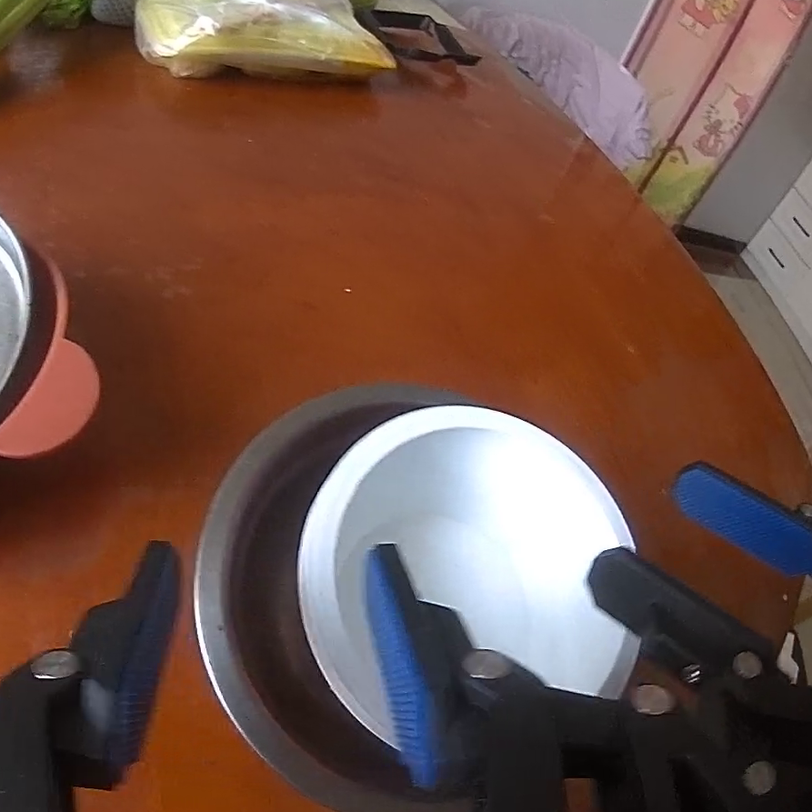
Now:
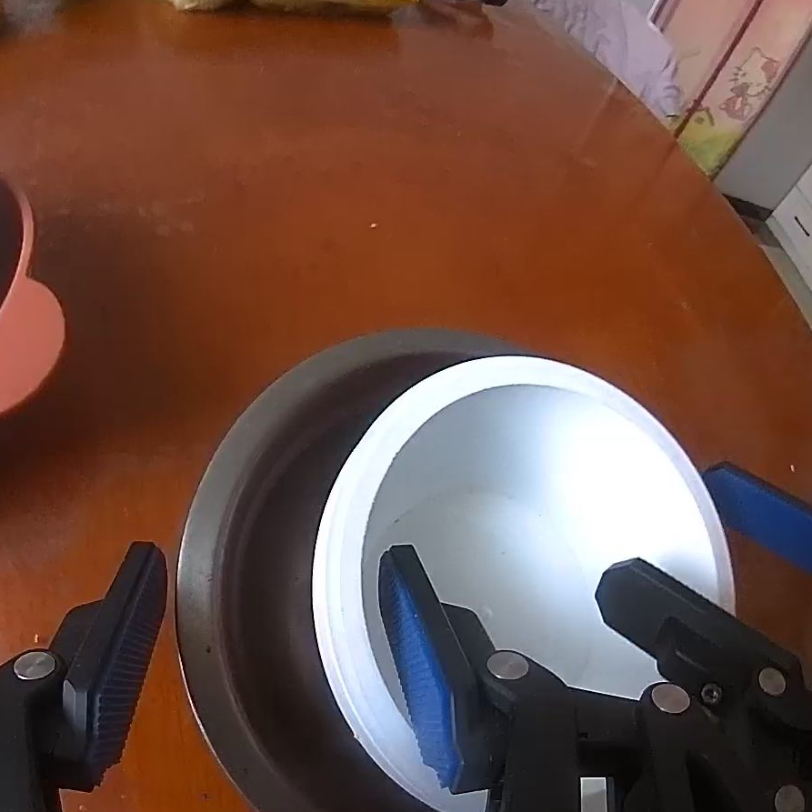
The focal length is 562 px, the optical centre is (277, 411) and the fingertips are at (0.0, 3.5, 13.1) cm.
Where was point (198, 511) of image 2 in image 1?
[208, 530]
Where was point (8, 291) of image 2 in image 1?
[49, 349]
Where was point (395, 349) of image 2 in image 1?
[364, 400]
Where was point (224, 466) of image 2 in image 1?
[232, 490]
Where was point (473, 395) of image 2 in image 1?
[424, 433]
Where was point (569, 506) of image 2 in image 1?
[506, 529]
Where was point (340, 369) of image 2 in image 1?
[320, 416]
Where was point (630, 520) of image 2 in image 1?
[562, 540]
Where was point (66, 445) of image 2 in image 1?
[90, 478]
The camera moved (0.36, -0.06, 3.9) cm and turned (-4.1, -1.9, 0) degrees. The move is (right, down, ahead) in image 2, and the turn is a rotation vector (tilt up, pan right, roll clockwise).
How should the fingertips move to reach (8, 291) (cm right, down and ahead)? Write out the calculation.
In image 1: (49, 349)
Lens distortion: too large to triangulate
Depth ~ 14.4 cm
Right of the camera ~ -7.7 cm
Down from the camera ~ -3.4 cm
Offset = (right, down, depth) - fingertips = (-7.7, -3.4, 14.4) - (0.0, 3.5, 13.1) = (-7.7, -6.9, 1.3) cm
Between the fingers? no
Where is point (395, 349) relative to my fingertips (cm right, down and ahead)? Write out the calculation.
In image 1: (364, 400)
Lens distortion: too large to triangulate
Depth ~ 14.6 cm
Right of the camera = (x - centre x) * depth / focal length = (395 - 277) * 14.6 / 562 = 3.1 cm
Down from the camera = (y - centre y) * depth / focal length = (349 - 411) * 14.6 / 562 = -1.6 cm
Offset = (right, down, depth) - fingertips = (3.1, -1.6, 14.6) - (0.0, 3.5, 13.1) = (3.1, -5.1, 1.5) cm
Between the fingers? no
